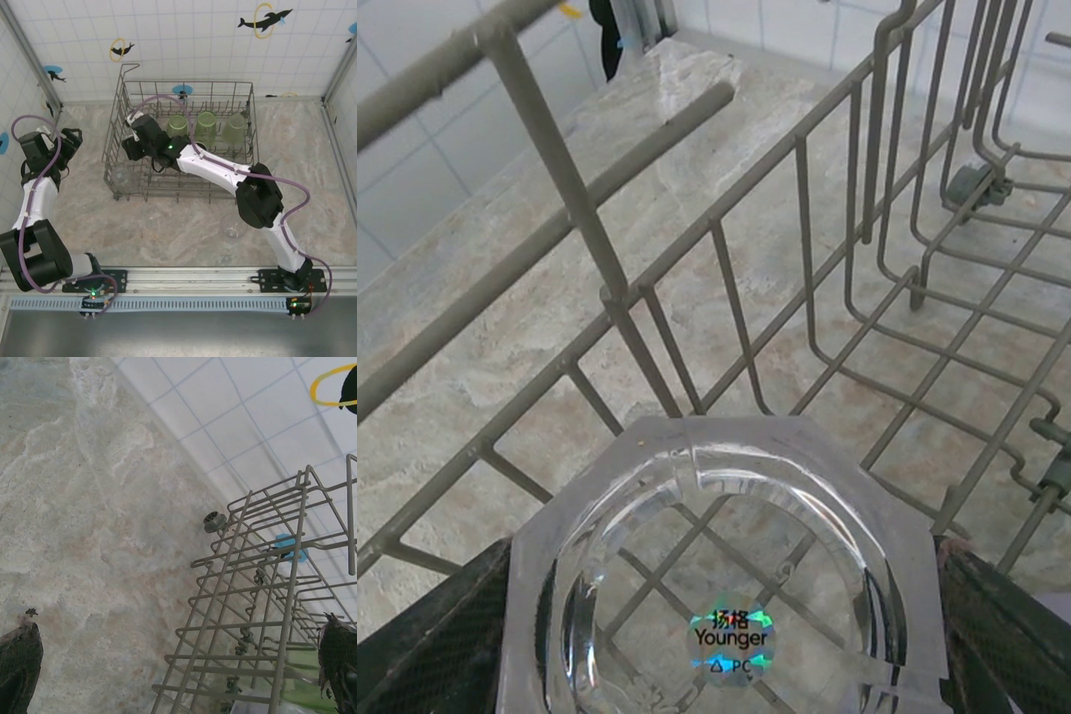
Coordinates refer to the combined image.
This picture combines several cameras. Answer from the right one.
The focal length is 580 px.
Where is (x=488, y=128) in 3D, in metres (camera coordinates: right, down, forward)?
(-0.191, -0.194, 0.491)

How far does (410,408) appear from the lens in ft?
1.143

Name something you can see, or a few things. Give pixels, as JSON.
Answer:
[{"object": "clear glass cup", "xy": [721, 581]}]

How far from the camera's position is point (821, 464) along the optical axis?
0.102 m

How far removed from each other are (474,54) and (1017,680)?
0.105m

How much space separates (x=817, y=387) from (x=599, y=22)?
428mm

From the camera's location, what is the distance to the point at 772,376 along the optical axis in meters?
0.320

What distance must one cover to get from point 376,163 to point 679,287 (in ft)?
0.861

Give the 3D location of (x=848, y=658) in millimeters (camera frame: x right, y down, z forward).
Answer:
(21, 47, 90)

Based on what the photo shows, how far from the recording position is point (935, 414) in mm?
289

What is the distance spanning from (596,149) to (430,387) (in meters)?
0.219

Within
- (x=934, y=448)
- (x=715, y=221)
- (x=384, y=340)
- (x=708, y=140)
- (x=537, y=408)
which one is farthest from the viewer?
(x=708, y=140)

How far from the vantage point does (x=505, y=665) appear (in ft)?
0.265

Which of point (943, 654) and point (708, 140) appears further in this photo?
point (708, 140)

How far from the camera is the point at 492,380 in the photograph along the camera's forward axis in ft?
1.147

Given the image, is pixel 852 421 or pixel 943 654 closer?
pixel 943 654

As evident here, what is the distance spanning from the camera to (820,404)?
30.6cm

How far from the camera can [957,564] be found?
8.1 cm
